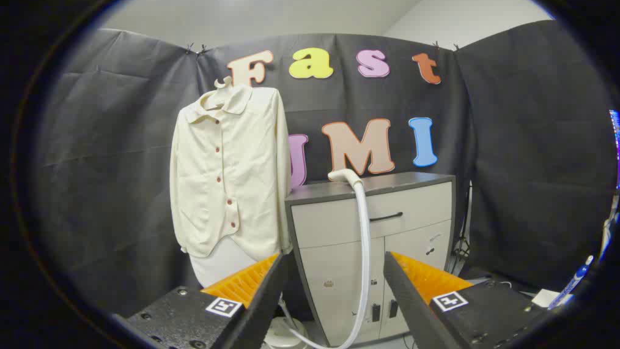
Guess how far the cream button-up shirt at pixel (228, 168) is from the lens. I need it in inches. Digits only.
22.2
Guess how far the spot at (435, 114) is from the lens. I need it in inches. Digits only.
36.3
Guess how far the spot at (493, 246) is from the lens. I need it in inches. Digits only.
31.7
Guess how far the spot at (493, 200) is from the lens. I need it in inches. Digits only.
31.7
